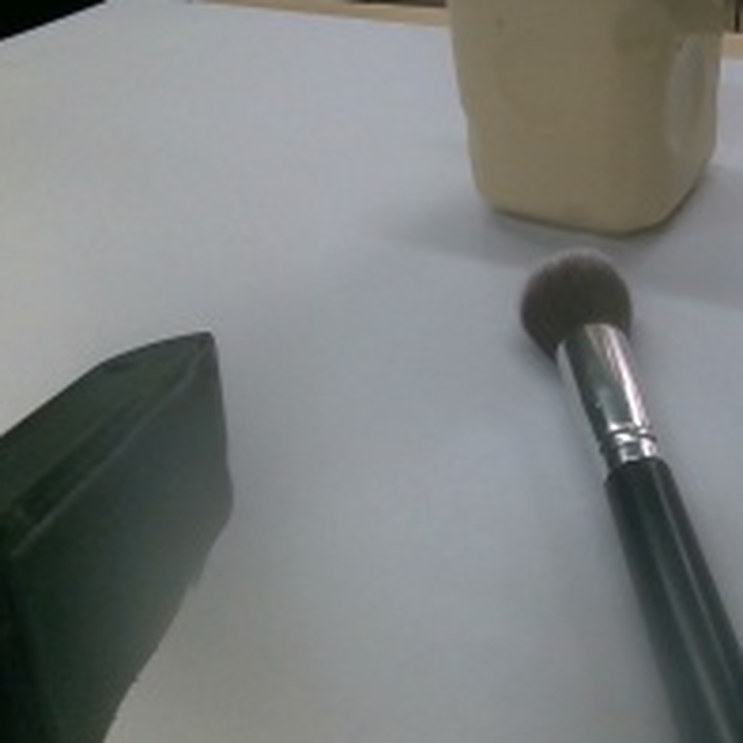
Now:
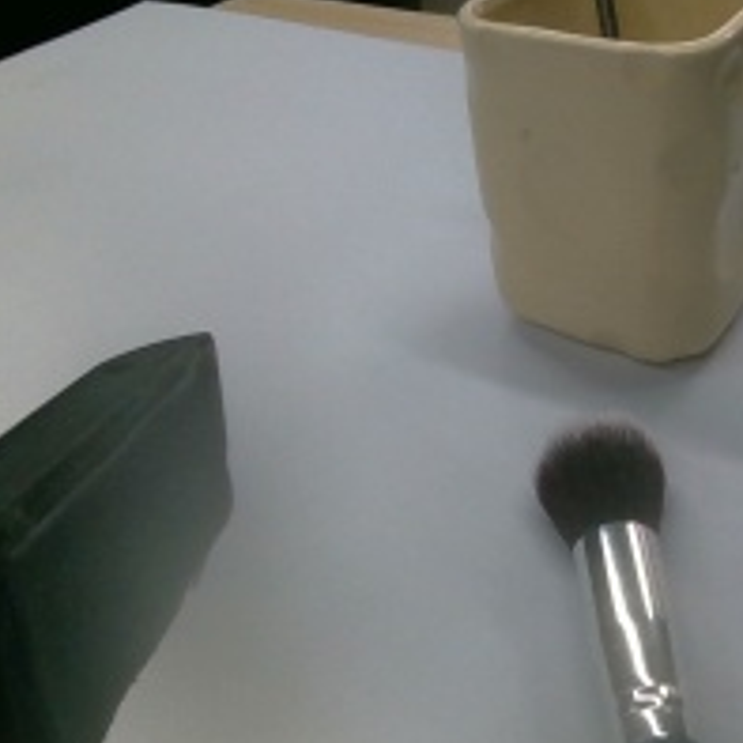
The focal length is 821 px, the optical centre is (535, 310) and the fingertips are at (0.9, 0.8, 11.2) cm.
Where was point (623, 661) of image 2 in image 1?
[605, 413]
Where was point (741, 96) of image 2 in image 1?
out of view
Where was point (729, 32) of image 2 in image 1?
out of view
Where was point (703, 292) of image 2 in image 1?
[656, 162]
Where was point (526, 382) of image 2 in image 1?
[504, 256]
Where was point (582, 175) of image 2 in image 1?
[549, 53]
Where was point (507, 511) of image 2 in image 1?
[496, 349]
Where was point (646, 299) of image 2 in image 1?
[607, 171]
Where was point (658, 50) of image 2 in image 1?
out of view
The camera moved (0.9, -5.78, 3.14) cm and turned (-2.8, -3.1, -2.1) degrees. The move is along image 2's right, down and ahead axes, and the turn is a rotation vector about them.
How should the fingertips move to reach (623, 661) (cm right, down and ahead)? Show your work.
Match in image 1: (605, 413)
Lens distortion: small
Corrected for the turn = (605, 413) rotated by (2.8, 3.1, 2.1) degrees = (646, 376)
Parallax in y = 376 - 661 = -285 px
Pixels from centre = 376 - 310 = 66 px
Depth = (focal length * move down - pixels from centre * move ahead) / parallax = (821 * (-5.78) - 66 * 3.14) / (-285) = (-4745.38 - 207.24) / (-285) = -4952.62 / (-285) = 17.4 cm
Right of the camera = (x - centre x) * depth / focal length = (623 - 535) * 17.4 / 821 = 1.9 cm
Down from the camera = (y - centre y) * depth / focal length = (661 - 310) * 17.4 / 821 = 7.4 cm
From the fingertips = (right, down, depth) - fingertips = (1.9, 7.4, 17.4) - (0.9, 0.8, 11.2) = (1.0, 6.6, 6.2) cm
Between the fingers? no
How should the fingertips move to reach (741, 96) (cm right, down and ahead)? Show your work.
Match in image 1: out of view, so can't triangulate
Depth by eye ≈ 21.4 cm
Right of the camera = (x - centre x) * depth / focal length = (741 - 535) * 21.4 / 821 = 5.4 cm
Down from the camera = (y - centre y) * depth / focal length = (96 - 310) * 21.4 / 821 = -5.6 cm
From the fingertips = (right, down, depth) - fingertips = (5.4, -5.6, 21.4) - (0.9, 0.8, 11.2) = (4.5, -6.4, 10.2) cm
Between the fingers? no
